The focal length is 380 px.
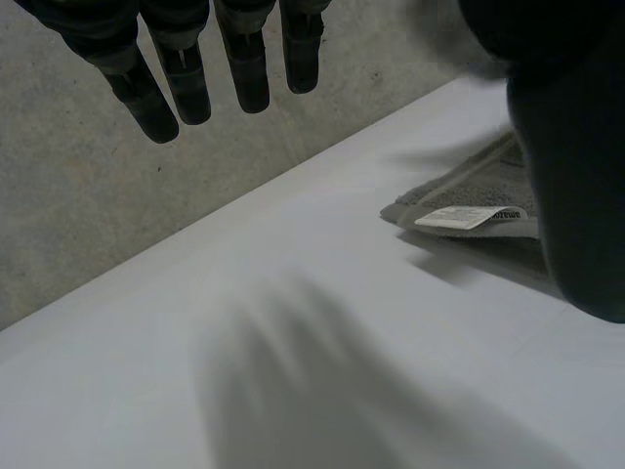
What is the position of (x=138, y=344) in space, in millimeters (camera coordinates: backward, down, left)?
(-360, 101, 165)

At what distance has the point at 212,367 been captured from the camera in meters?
0.30

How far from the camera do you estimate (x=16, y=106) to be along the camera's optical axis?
1.637ft

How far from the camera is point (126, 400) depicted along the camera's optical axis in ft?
0.98

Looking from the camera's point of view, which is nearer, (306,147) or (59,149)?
(59,149)

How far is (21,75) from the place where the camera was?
0.49 metres

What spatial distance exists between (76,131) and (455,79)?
702 millimetres

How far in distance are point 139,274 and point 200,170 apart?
195 mm

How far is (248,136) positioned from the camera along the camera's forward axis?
2.092 ft

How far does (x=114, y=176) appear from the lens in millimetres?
567

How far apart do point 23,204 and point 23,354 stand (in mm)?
217

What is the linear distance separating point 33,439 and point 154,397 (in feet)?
0.32

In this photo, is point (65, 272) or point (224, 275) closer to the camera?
point (224, 275)

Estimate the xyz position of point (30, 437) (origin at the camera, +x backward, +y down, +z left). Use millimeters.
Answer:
(-296, 155, 220)

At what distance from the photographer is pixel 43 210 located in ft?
1.77

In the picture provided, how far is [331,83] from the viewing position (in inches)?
26.71
